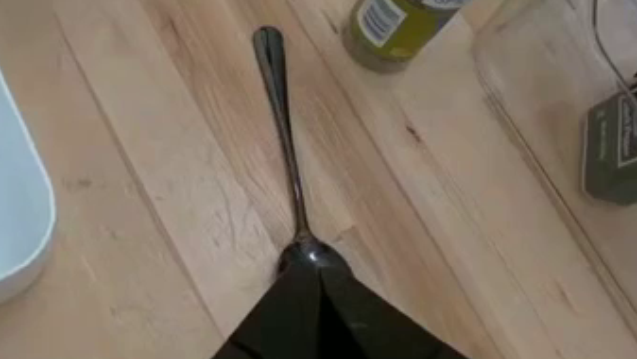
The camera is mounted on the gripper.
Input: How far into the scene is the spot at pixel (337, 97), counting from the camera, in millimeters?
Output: 340
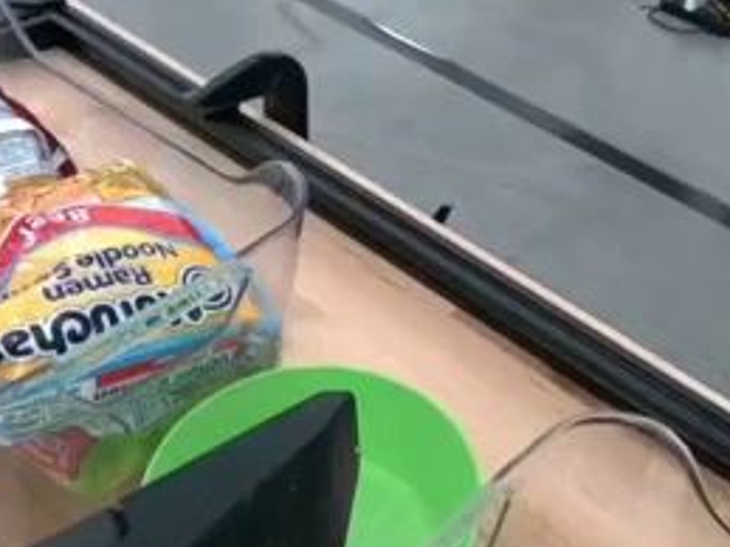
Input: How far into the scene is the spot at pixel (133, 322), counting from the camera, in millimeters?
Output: 348
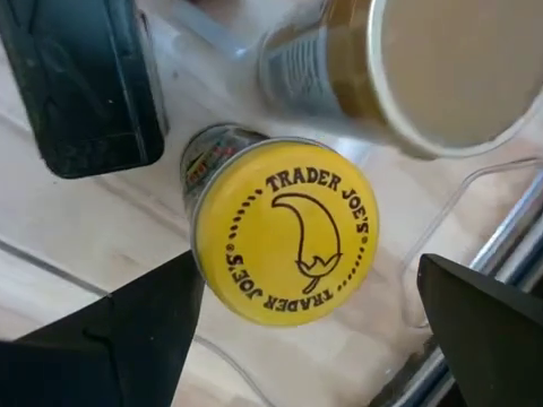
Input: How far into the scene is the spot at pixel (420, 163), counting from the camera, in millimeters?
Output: 227
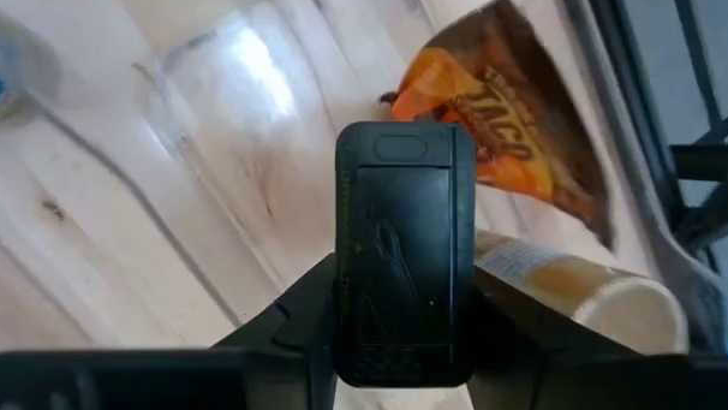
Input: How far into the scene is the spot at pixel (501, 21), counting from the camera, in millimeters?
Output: 98
